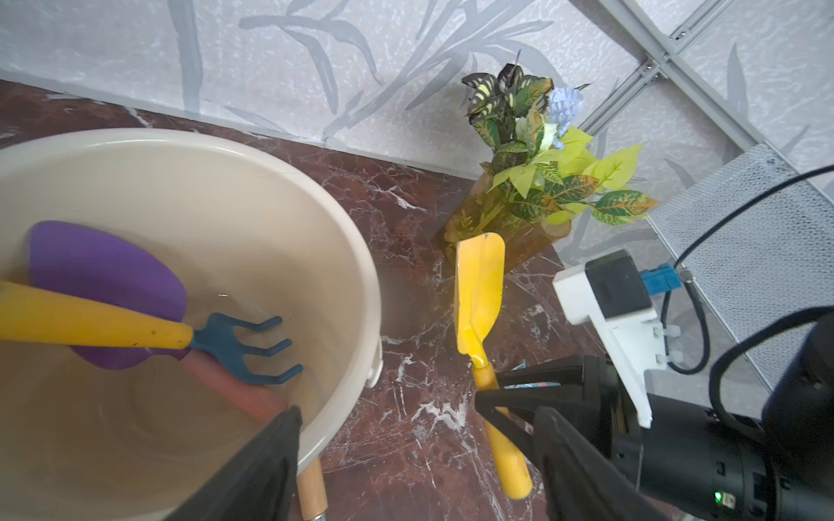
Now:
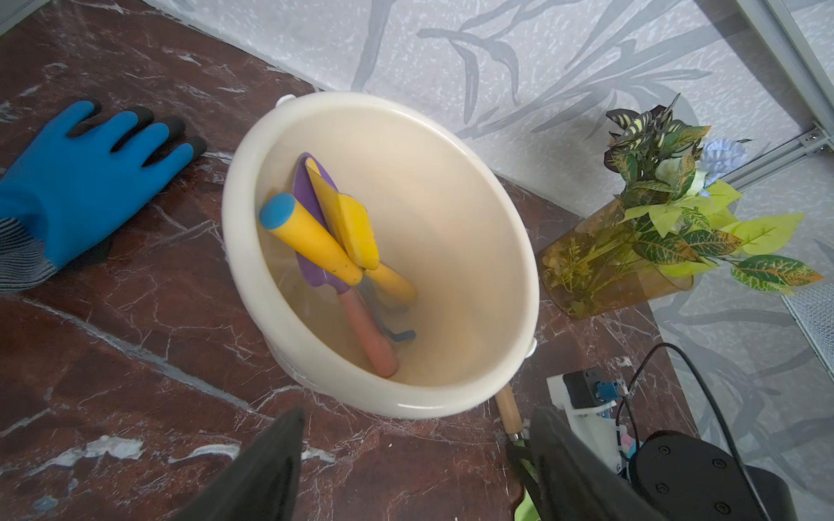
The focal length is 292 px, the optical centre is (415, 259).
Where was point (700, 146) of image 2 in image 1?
[550, 98]
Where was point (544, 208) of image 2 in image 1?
[440, 182]
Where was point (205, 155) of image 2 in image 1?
out of view
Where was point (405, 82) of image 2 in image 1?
[248, 82]
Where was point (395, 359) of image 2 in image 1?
[282, 404]
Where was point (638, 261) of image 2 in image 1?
[521, 219]
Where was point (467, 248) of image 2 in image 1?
[320, 267]
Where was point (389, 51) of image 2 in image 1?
[214, 50]
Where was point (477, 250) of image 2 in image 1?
[328, 268]
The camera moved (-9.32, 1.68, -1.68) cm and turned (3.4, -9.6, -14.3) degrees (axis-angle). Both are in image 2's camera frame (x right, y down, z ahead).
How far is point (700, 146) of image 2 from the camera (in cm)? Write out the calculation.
Match in image 1: (550, 98)
Lens distortion: small, but non-square pixels can throw off triangulation
Depth by eye ≈ 39.2 cm
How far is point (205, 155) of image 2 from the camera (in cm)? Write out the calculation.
Match in image 1: out of view, so can't triangulate
Depth by eye ≈ 33.2 cm
